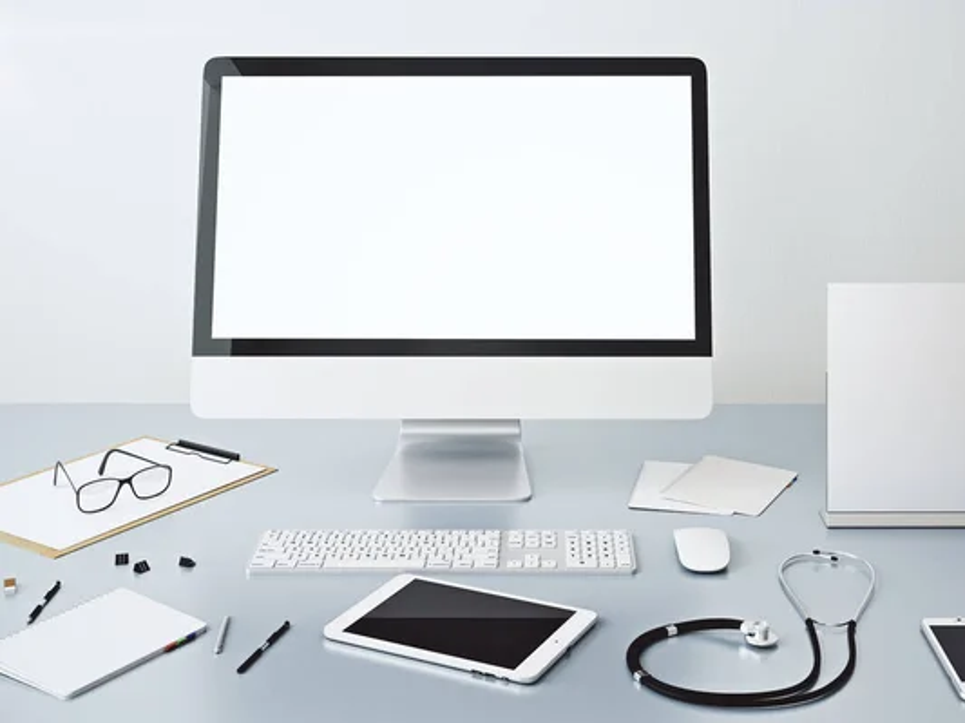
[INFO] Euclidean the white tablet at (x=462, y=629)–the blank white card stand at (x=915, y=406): 0.64 metres.
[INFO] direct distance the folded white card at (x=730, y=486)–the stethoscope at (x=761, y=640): 0.46 metres.
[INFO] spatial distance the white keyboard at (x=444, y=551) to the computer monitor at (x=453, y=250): 0.41 metres.
